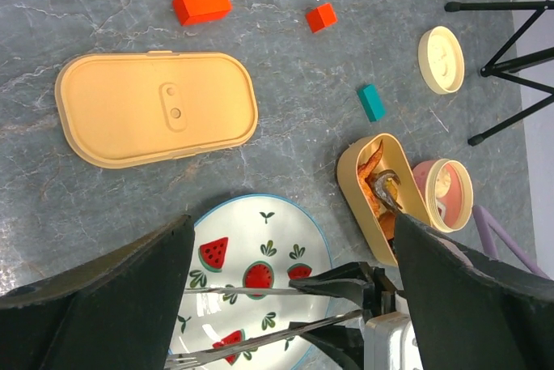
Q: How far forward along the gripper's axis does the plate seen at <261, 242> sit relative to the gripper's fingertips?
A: 4.4 in.
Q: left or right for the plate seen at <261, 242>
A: Left.
